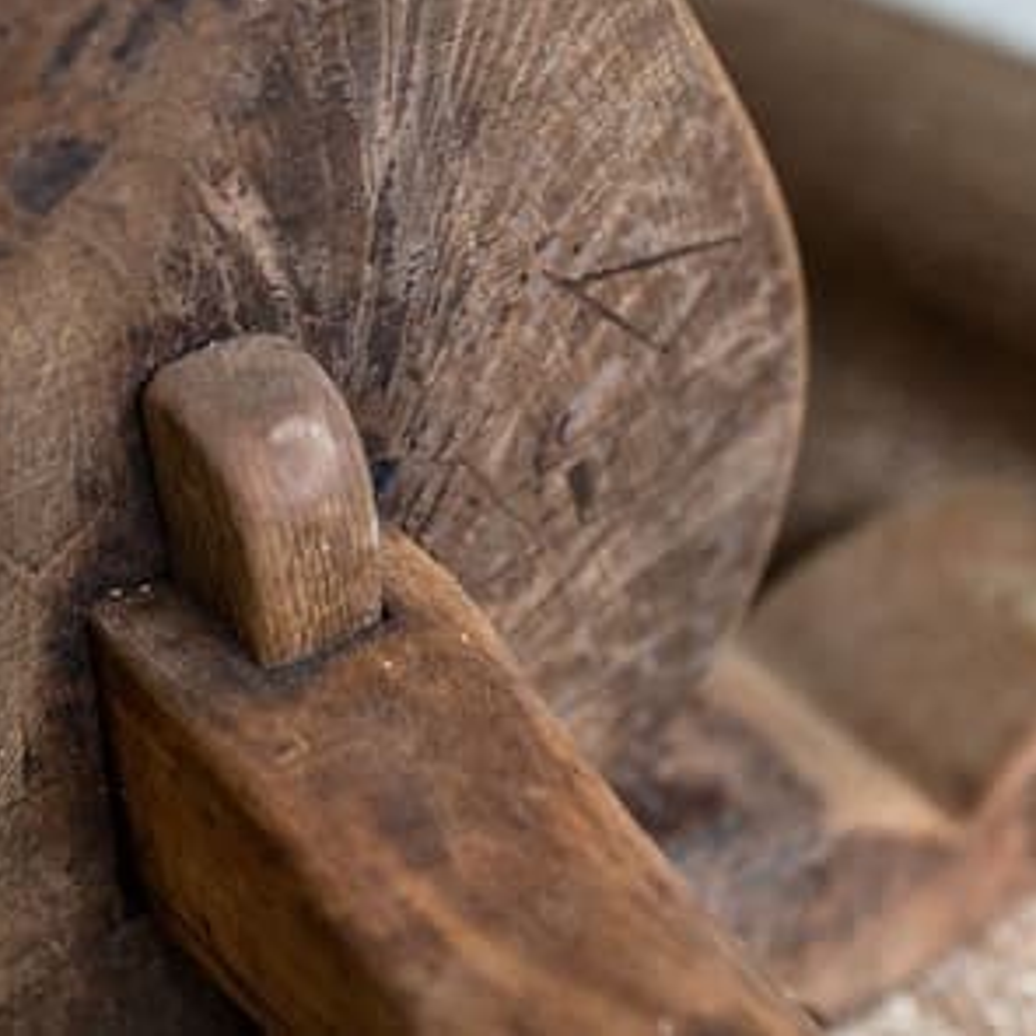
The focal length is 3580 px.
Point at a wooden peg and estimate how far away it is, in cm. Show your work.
Location: (264, 495)
Edges: (218, 344), (316, 649)
Size in pixels = √((316 − 218)² + (649 − 344)²) = 320 px
Actual size ≈ 7.1 cm
Depth = focal length × actual size / size in pixels = 3580 × 7.1 / 320 = 79.4 cm
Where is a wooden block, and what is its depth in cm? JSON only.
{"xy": [936, 733], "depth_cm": 105.2}
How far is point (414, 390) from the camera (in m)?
0.847
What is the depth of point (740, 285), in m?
0.885
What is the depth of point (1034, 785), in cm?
104.7
